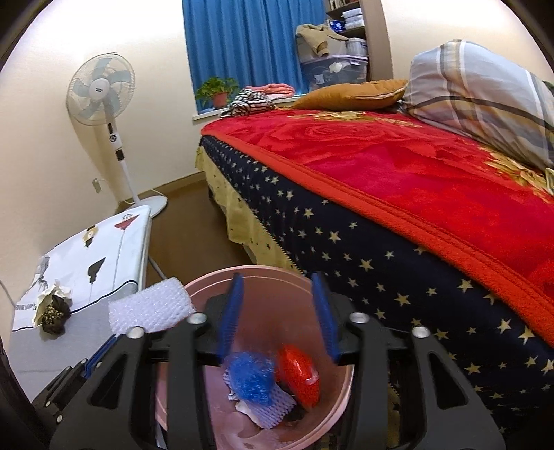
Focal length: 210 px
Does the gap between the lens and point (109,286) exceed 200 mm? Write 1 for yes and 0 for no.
1
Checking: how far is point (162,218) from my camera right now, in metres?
1.17 m
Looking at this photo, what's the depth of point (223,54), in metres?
1.57 m
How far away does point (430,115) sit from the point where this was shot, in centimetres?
48 cm
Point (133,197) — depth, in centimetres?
115 cm
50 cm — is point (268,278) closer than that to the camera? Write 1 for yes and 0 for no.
1
